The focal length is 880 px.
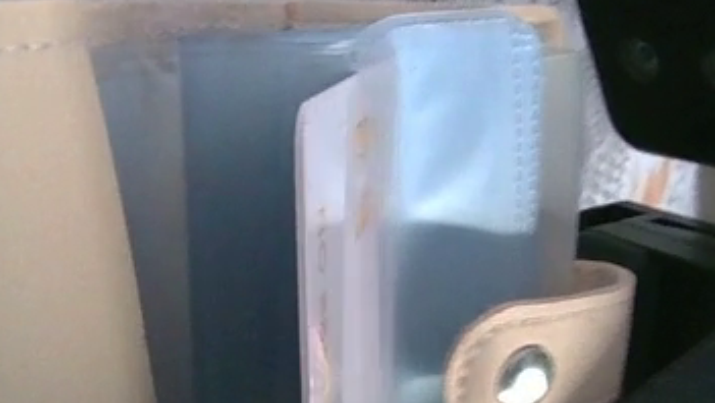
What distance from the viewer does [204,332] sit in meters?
0.095

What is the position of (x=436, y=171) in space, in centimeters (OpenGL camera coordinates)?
(1.0, 0.4, -11.4)

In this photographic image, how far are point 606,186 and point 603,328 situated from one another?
16.3 cm

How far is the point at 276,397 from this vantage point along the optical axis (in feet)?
0.320

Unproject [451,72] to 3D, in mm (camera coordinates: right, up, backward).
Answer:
(12, 16, -113)

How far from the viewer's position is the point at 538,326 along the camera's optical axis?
0.408ft

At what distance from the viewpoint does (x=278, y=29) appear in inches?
4.05

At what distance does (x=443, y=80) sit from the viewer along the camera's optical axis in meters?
0.112

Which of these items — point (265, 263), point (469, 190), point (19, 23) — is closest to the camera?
point (19, 23)

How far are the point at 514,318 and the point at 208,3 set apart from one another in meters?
0.059

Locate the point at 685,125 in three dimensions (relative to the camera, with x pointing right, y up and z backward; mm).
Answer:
(59, 13, -163)

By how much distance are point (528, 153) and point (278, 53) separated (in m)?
0.045

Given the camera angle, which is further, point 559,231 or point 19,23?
point 559,231

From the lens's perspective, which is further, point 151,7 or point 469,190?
point 469,190

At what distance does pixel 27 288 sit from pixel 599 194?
0.788 feet

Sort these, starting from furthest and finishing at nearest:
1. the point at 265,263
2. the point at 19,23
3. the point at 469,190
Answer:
1. the point at 469,190
2. the point at 265,263
3. the point at 19,23

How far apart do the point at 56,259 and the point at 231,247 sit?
24mm

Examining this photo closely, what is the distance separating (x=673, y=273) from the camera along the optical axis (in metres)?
0.168

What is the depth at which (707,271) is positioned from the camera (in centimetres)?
16.2

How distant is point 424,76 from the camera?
4.33 inches

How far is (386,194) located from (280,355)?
0.080 ft

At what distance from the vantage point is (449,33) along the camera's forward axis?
0.112 meters
